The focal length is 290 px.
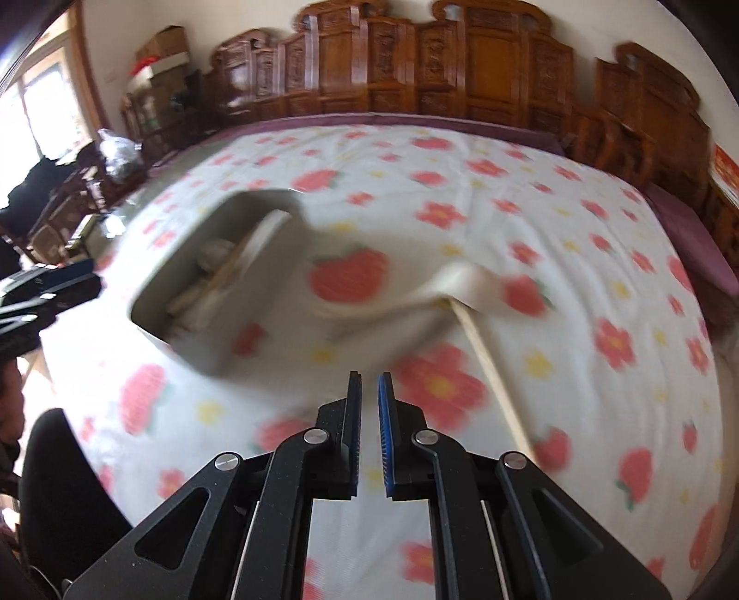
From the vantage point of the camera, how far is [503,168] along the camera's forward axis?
15.71 inches

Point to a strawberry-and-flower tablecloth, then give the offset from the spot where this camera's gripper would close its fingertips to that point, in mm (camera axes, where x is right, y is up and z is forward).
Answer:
[508,222], offset (171, 145, 176)

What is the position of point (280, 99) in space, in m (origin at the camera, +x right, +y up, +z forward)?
(-0.476, 1.152, 1.176)

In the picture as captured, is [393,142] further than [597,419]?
Yes

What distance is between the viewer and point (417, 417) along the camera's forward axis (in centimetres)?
9.4

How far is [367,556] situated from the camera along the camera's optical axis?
0.13 meters

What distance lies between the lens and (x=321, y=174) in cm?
42.5

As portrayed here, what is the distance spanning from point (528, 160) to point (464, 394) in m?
0.48

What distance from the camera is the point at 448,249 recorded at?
0.28 metres

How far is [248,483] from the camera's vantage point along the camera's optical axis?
6.6 cm

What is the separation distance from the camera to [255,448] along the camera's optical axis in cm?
18.0

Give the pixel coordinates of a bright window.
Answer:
(42, 116)

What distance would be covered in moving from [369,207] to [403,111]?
1.03m

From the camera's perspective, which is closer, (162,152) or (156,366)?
(156,366)

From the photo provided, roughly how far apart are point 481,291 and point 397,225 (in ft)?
0.45

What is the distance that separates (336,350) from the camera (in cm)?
22.4

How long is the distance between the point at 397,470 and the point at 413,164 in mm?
454

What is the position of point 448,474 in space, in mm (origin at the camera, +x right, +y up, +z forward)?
(21, -42, 63)

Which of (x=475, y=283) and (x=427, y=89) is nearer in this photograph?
(x=475, y=283)
